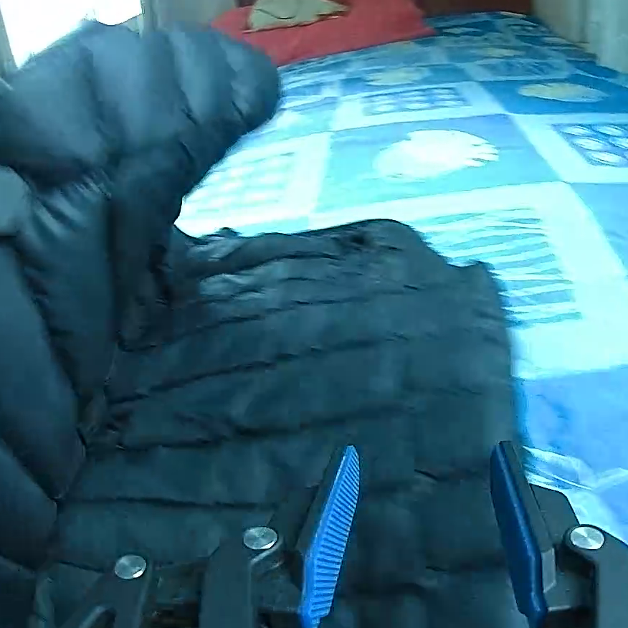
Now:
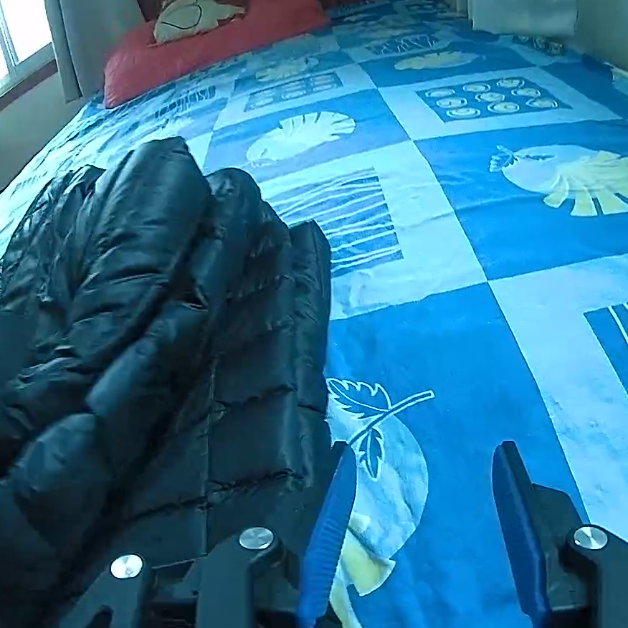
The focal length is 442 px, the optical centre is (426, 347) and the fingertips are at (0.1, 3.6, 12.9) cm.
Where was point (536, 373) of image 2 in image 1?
out of view
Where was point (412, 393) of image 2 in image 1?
[610, 469]
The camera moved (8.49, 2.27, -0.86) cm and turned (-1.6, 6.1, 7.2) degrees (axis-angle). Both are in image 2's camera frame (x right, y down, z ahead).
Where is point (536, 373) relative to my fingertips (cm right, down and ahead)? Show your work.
Same point in image 1: out of view, so can't triangulate
Depth: about 22.3 cm
Right of the camera: about 5.7 cm
Down from the camera: about 1.3 cm
From the fingertips = (right, down, depth) - fingertips = (5.7, 1.3, 22.3) - (0.1, 3.6, 12.9) = (5.6, -2.3, 9.4) cm
Is that point where the fingertips would close? no
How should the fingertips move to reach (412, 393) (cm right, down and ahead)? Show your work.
Same point in image 1: (610, 469)
Lens distortion: too large to triangulate
Depth: about 22.5 cm
Right of the camera = (x - centre x) * depth / focal length = (412 - 426) * 22.5 / 442 = -0.7 cm
Down from the camera = (y - centre y) * depth / focal length = (393 - 347) * 22.5 / 442 = 2.3 cm
From the fingertips = (right, down, depth) - fingertips = (-0.7, 2.3, 22.5) - (0.1, 3.6, 12.9) = (-0.8, -1.3, 9.6) cm
Is that point where the fingertips would close? no
